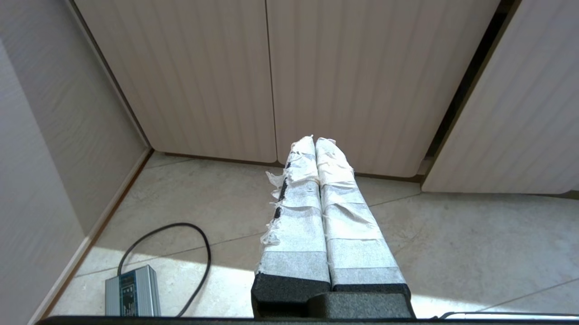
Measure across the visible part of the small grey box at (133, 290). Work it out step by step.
Actual size ≈ 12.1 cm
Edge pixels: (105, 290), (158, 290)
Size in pixels = 158 − 105 = 53 px
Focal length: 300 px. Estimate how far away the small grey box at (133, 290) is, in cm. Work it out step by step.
Distance = focal length × actual size / size in pixels = 300 × 12.1 / 53 = 68.5 cm
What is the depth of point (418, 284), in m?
0.750
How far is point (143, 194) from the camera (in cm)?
95.5
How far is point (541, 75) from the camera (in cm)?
60.6
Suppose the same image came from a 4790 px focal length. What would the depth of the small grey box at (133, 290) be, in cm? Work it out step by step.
Distance = focal length × actual size / size in pixels = 4790 × 12.1 / 53 = 1093.6 cm
